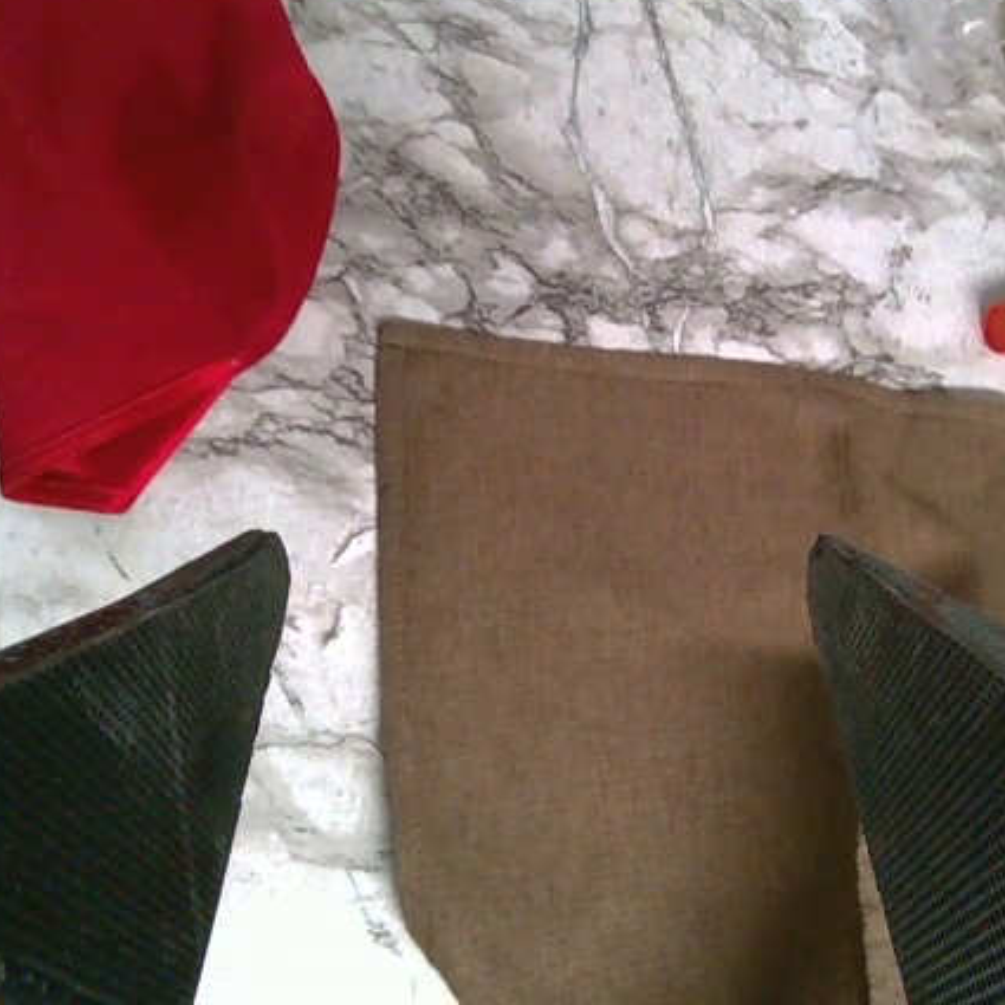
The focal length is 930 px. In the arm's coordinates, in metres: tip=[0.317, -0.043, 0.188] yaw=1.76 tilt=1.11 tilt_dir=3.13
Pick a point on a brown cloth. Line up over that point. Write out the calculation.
Brown cloth: at (625, 817)
Where the gripper would land: (339, 592)
Error right in the image ≈ 0.107 m
Error up in the image ≈ -0.081 m
Image right, in the arm's axes = (cos(yaw), sin(yaw)) = (cos(1.76), sin(1.76)) = (-0.188, 0.982)
Image up, in the arm's axes = (-sin(yaw), cos(yaw)) = (-0.982, -0.188)
Move = error right * image right + error up * image up = 0.107 * (-0.188, 0.982) + (-0.081) * (-0.982, -0.188) = (0.059, 0.120) m
Goal = tip + move = (0.317, -0.043) + (0.059, 0.120) = (0.376, 0.077) m
Distance to move = sqrt(0.059^2 + 0.120^2) = 0.134 m
Lined up before moving (within 0.02 m)? 0.134 >= 0.02, so no
